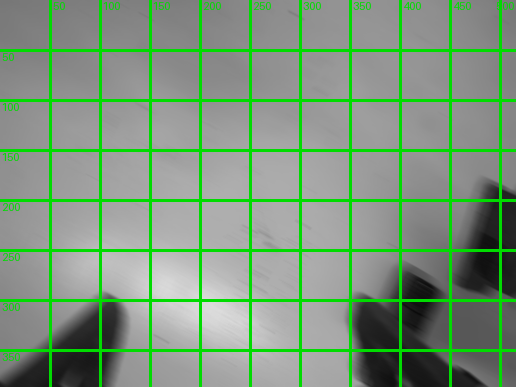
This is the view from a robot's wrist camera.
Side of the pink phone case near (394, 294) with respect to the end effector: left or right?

right

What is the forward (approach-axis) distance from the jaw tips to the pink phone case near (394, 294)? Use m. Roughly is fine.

about 0.15 meters

